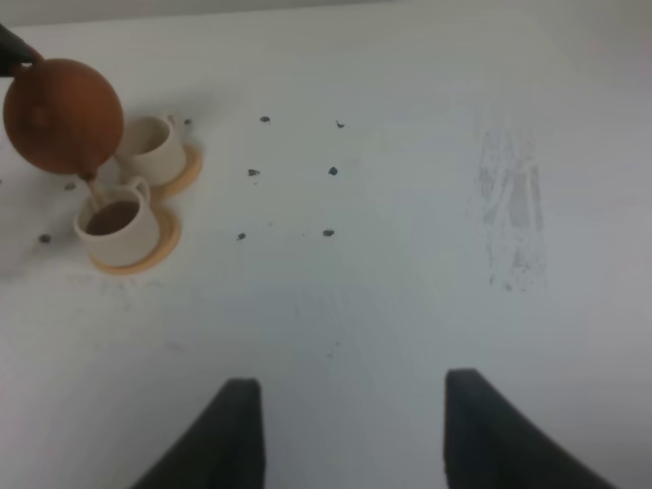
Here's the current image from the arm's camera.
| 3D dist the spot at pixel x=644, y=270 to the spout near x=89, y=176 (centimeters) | 38.8 |
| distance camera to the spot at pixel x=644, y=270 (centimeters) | 41.7 |
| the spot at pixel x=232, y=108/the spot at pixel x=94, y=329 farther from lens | spot at pixel x=232, y=108 |
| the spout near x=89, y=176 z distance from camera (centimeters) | 43.9 |
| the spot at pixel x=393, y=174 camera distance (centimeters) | 51.3 |
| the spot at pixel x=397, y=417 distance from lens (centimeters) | 37.5 |
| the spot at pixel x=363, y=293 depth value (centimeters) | 43.8 |
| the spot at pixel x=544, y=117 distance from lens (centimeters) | 53.0 |
